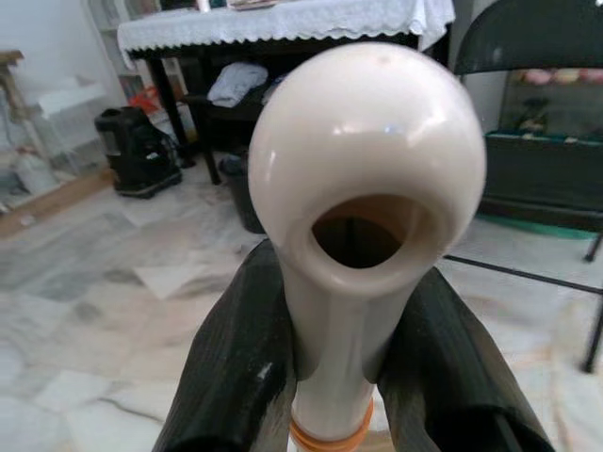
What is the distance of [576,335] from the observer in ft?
2.967

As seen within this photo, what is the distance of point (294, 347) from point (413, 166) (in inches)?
1.51

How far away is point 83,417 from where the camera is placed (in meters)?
0.895

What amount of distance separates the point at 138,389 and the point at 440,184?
105.2 centimetres

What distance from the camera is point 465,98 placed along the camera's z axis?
0.072m

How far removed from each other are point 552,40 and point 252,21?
87.0 centimetres

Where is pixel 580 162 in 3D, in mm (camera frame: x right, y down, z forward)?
(602, -137, 839)

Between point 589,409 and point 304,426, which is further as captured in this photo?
point 589,409

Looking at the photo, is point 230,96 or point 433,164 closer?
point 433,164

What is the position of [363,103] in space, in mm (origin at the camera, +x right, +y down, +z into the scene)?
(9, -20, 61)

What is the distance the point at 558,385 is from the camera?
825mm

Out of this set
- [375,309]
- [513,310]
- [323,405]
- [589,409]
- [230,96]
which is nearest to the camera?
[375,309]

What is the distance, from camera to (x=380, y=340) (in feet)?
0.224

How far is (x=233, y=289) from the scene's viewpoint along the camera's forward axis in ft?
0.256

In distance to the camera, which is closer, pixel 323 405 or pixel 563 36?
pixel 323 405

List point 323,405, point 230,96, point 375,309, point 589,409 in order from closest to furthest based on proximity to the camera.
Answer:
1. point 375,309
2. point 323,405
3. point 589,409
4. point 230,96

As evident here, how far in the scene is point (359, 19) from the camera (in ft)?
3.511

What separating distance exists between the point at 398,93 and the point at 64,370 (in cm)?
121.9

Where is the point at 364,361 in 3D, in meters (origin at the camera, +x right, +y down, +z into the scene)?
(0.011, 0.026, 0.072)

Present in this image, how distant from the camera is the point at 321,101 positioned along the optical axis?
63 millimetres

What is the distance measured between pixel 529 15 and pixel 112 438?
131.9 centimetres

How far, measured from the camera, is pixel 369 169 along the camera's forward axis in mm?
62

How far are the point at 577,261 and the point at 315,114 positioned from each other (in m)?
1.285
